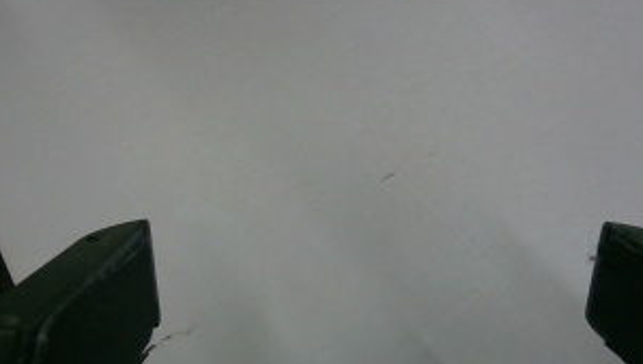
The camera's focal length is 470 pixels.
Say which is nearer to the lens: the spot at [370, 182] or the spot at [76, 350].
the spot at [76, 350]
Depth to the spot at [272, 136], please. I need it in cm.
19.4 centimeters
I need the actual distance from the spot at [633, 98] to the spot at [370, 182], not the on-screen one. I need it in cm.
12.3 centimeters
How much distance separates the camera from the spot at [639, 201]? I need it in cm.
16.9 centimeters
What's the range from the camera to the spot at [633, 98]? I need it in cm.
19.9 centimeters
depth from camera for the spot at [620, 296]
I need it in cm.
8.1 centimeters
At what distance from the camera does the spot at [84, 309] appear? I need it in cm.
6.4 centimeters
